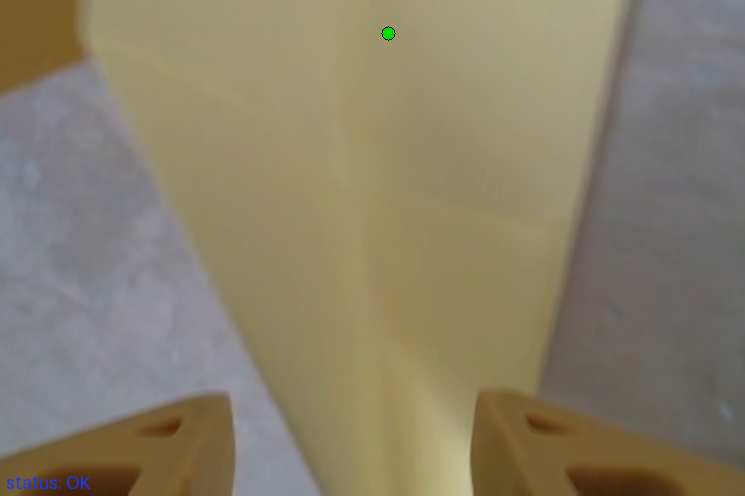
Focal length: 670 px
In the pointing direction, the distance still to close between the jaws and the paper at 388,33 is 5.6 cm.
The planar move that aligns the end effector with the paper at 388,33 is 0.6 cm right and 4.1 cm up.
